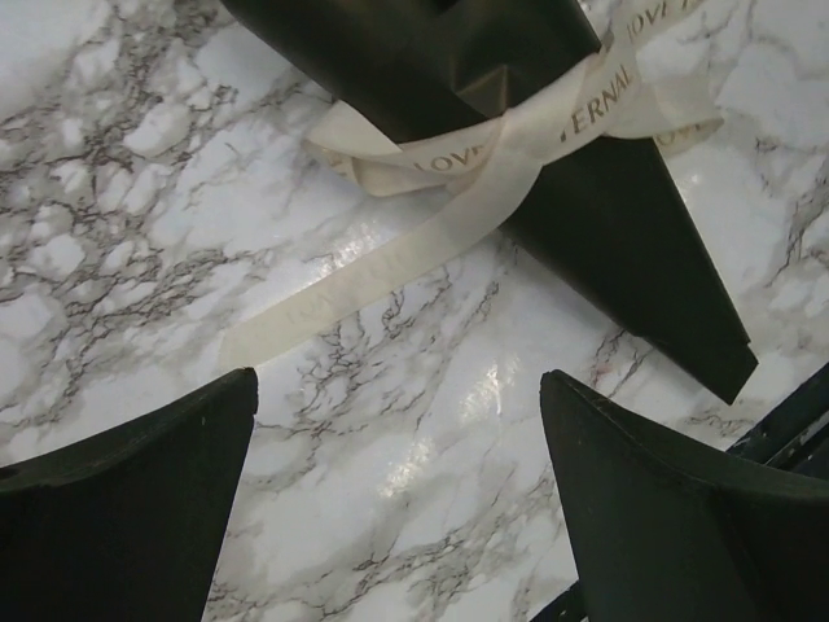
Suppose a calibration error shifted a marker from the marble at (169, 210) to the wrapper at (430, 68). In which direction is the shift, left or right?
right
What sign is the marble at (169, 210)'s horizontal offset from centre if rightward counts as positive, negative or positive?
negative
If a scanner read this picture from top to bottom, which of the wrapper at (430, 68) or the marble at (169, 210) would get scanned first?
the wrapper
